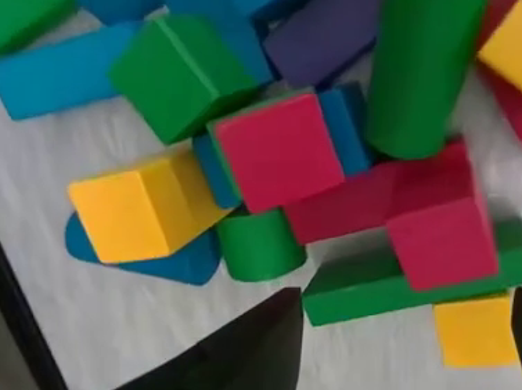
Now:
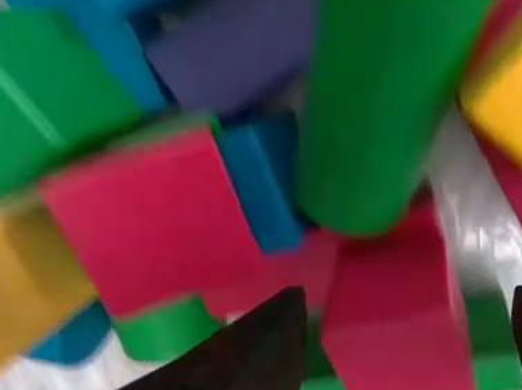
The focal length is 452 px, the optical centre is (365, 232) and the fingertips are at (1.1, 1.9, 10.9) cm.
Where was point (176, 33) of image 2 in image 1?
[284, 28]
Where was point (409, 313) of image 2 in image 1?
[448, 201]
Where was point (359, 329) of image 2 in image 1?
[414, 215]
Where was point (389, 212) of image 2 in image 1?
[431, 142]
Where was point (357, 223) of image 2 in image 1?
[409, 150]
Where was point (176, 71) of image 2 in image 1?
[286, 53]
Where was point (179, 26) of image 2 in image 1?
[284, 24]
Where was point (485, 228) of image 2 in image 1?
[504, 164]
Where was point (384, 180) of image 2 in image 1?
[428, 114]
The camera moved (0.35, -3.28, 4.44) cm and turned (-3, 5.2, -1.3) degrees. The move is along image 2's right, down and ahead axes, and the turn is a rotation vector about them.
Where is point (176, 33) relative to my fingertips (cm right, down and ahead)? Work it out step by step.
Match in image 1: (284, 28)
Lens distortion: small
Without the rotation = (284, 28) rotated by (3, -5.2, 1.3) degrees = (243, -8)
Disparity in x = 243 - 176 = 67 px
Pixels from centre = 243 - 365 = -122 px
Depth = (focal length × move right - pixels from centre × move ahead) / disparity = (452 × 0.35 - (-122) × 4.44) / 67 = (158.2 - (-541.68)) / 67 = 699.88 / 67 = 10.4 cm
Right of the camera = (x - centre x) × depth / focal length = (176 - 365) × 10.4 / 452 = -4.3 cm
Down from the camera = (y - centre y) × depth / focal length = (33 - 232) × 10.4 / 452 = -4.6 cm
From the fingertips = (right, down, depth) - fingertips = (-4.3, -4.6, 10.4) - (1.1, 1.9, 10.9) = (-5.4, -6.5, -0.5) cm
Between the fingers? no
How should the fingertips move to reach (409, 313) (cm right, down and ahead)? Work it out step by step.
Match in image 1: (448, 201)
Lens distortion: small
Without the rotation = (448, 201) rotated by (3, -5.2, 1.3) degrees = (407, 179)
Disparity in y = 179 - 313 = -134 px
Pixels from centre = 179 - 232 = -53 px
Depth = (focal length × move down - pixels from centre × move ahead) / disparity = (452 × (-3.28) - (-53) × 4.44) / (-134) = (-1482.56 - (-235.32)) / (-134) = -1247.24 / (-134) = 9.3 cm
Right of the camera = (x - centre x) × depth / focal length = (409 - 365) × 9.3 / 452 = 0.9 cm
Down from the camera = (y - centre y) × depth / focal length = (313 - 232) × 9.3 / 452 = 1.7 cm
From the fingertips = (right, down, depth) - fingertips = (0.9, 1.7, 9.3) - (1.1, 1.9, 10.9) = (-0.2, -0.2, -1.6) cm
Between the fingers? yes
